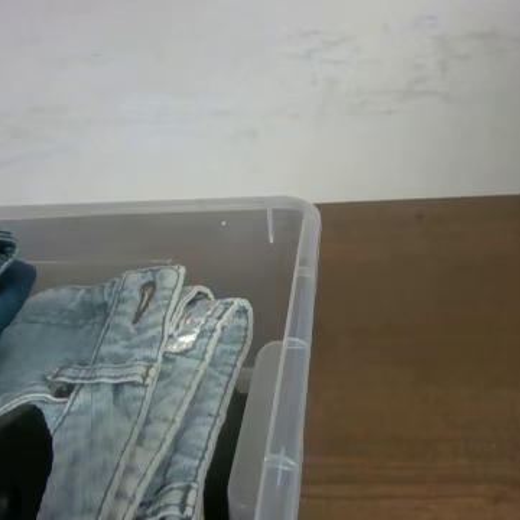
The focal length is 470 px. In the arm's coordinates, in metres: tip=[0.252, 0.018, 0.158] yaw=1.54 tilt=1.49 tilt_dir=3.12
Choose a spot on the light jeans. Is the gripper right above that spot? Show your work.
Light jeans: at (139, 377)
Going straight down, the gripper lands: below the picture
Offset right in the picture ≈ -0.068 m
Offset up in the picture ≈ 0.097 m
Picture right, in the arm's axes = (cos(yaw), sin(yaw)) = (cos(1.54), sin(1.54)) = (0.031, 1.000)
Picture up, in the arm's axes = (-sin(yaw), cos(yaw)) = (-1.000, 0.031)
Move = offset right × picture right + offset up × picture up = -0.068 × (0.031, 1.000) + 0.097 × (-1.000, 0.031) = (-0.099, -0.065) m
New position = tip + move = (0.252, 0.018) + (-0.099, -0.065) = (0.153, -0.047) m
Length of the move = √((-0.099)² + (-0.065)²) = 0.118 m
Lined up (within 0.02 m)? 0.118 ≥ 0.02, so no
